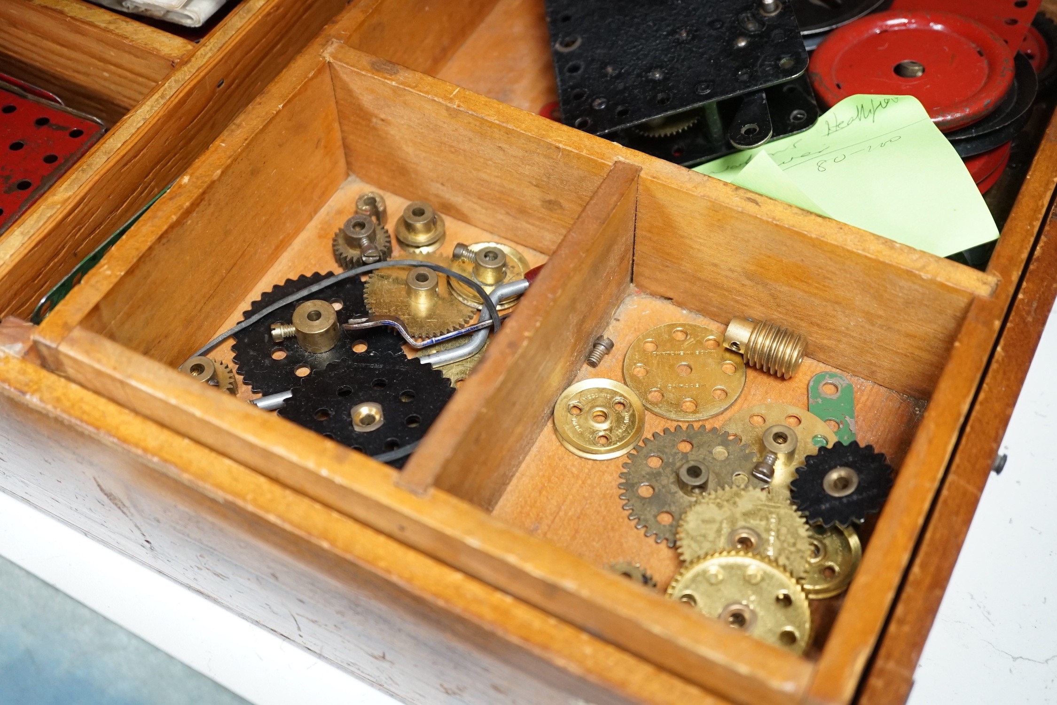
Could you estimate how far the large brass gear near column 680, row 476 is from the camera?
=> 51.0 cm
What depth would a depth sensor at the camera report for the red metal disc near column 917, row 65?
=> 57.4 cm
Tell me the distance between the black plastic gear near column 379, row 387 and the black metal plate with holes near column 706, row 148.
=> 13.6 cm
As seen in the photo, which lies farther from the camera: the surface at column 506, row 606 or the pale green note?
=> the pale green note
